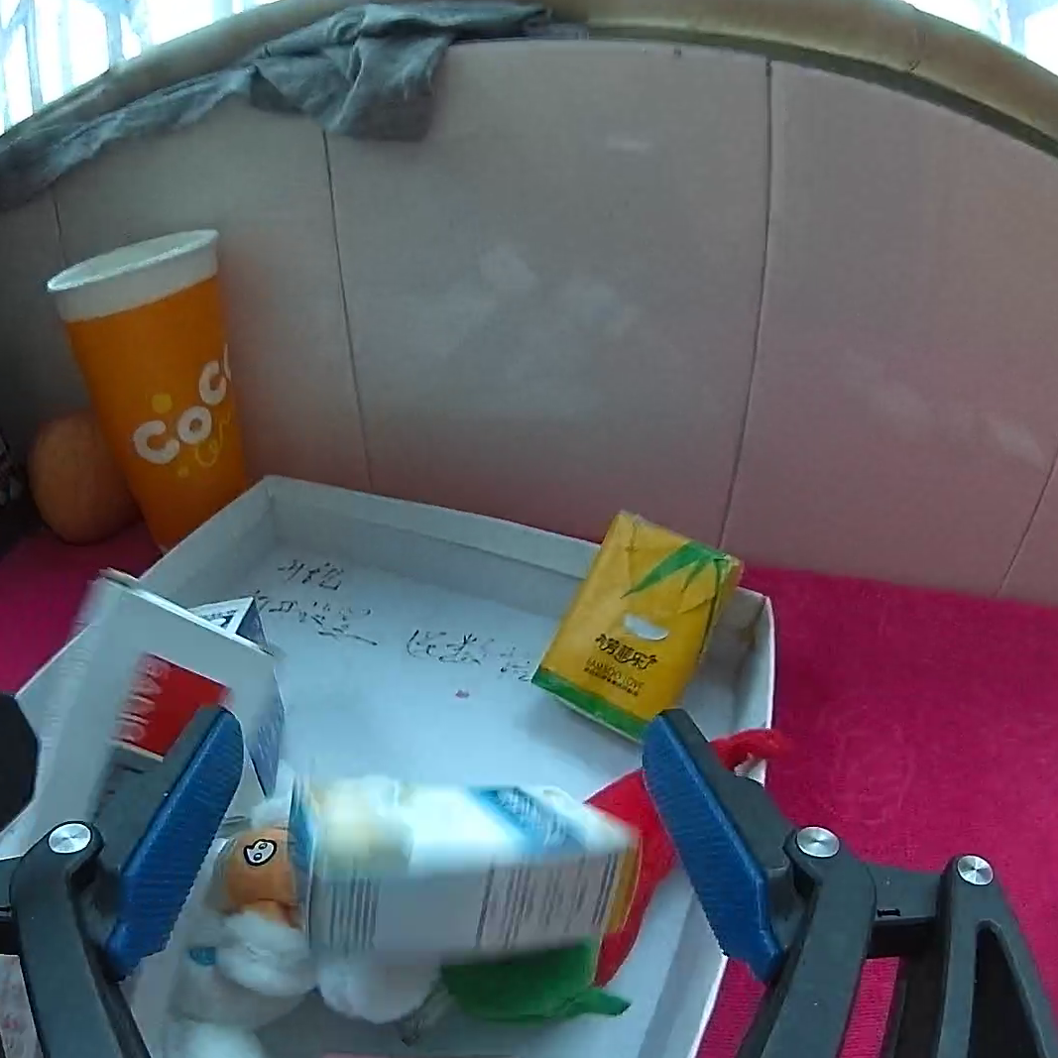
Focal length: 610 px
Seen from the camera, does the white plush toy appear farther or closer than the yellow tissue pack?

Closer

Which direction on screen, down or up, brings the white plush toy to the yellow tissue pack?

Up

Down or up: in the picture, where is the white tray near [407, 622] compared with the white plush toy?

Up

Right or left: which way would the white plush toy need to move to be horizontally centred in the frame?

Right

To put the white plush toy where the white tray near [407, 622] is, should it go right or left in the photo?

Right

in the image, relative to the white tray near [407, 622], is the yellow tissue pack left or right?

Right

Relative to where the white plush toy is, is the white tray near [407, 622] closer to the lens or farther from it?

Farther

